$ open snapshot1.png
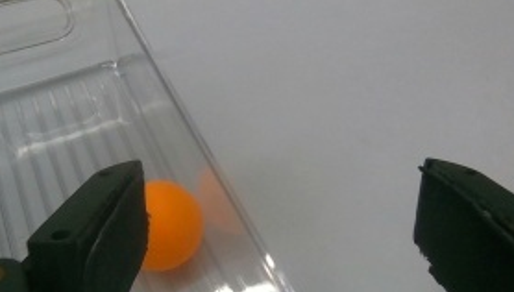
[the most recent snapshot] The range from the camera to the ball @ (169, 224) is one hundred sixty-nine millimetres.
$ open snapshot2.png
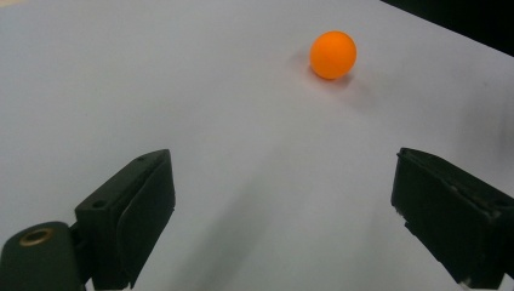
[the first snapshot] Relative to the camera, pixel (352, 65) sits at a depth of two hundred ninety-one millimetres.
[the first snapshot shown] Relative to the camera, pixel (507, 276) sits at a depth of seventy millimetres.
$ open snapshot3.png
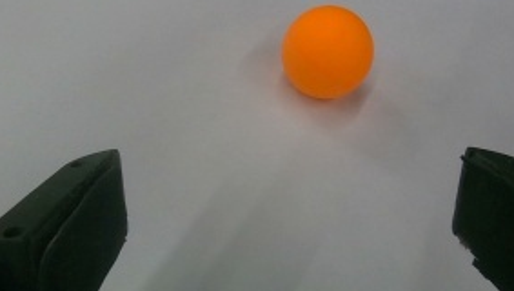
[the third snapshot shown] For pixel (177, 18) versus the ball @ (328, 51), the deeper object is pixel (177, 18).
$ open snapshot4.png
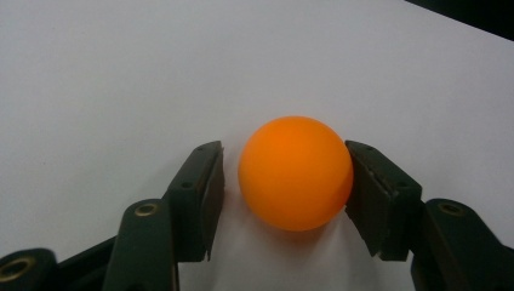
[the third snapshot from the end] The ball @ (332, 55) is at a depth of two hundred seventeen millimetres.
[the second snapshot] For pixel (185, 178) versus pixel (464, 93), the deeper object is pixel (464, 93).
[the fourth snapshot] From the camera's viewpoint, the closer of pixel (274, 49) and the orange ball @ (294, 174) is the orange ball @ (294, 174).
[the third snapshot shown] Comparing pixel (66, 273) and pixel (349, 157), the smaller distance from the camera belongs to pixel (66, 273).
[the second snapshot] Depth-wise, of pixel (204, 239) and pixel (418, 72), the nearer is pixel (204, 239).
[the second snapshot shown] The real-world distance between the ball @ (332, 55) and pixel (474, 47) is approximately two hundred seventeen millimetres.
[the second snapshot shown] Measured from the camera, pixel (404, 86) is two hundred forty-nine millimetres away.
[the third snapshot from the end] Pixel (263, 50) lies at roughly two hundred fifty-four millimetres from the camera.
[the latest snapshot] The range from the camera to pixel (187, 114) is one hundred twenty-six millimetres.
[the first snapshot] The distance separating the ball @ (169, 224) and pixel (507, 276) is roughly one hundred twenty-nine millimetres.
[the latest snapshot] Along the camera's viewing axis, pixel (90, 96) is one hundred twenty-six millimetres out.
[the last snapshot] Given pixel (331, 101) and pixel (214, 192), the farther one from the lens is pixel (331, 101).
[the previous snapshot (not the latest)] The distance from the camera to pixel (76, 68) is one hundred seventy-seven millimetres.
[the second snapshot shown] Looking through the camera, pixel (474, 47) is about three hundred seven millimetres away.
